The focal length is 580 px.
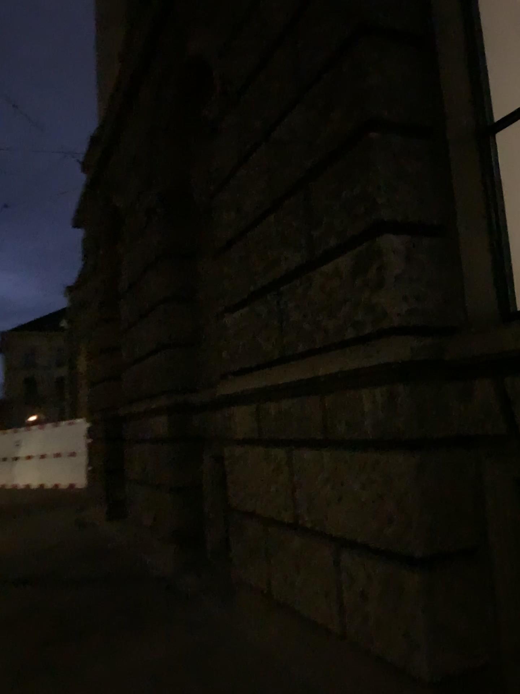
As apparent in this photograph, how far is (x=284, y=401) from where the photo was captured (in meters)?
3.55

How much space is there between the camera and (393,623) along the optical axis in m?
2.62

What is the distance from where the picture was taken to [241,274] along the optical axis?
4207 millimetres

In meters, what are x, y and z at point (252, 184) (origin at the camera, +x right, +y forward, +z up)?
(-0.05, 4.06, 1.09)

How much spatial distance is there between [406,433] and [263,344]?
1437mm

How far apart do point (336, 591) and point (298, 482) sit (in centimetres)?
64

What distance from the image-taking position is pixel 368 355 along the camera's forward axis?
2893mm

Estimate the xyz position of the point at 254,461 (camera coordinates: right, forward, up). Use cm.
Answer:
(-3, 404, -85)

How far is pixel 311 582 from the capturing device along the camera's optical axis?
3322 millimetres

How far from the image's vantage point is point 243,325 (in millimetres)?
4180

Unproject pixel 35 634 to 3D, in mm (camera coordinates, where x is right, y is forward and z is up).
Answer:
(-1656, 4293, -2182)

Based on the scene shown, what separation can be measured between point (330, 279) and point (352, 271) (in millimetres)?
188

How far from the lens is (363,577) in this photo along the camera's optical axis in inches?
113

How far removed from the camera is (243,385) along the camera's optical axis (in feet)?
13.5

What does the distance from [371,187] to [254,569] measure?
107 inches

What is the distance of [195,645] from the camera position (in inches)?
155
